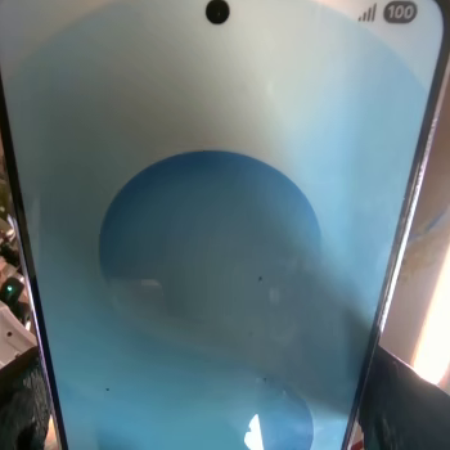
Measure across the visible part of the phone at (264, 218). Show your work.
Real size ≈ 6.8 cm
Endpoints: (18, 218), (409, 218)
Size in the image = 409 - 18 = 391 px
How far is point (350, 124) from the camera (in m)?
0.067
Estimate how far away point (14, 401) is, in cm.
7.4
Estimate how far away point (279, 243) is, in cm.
7.4
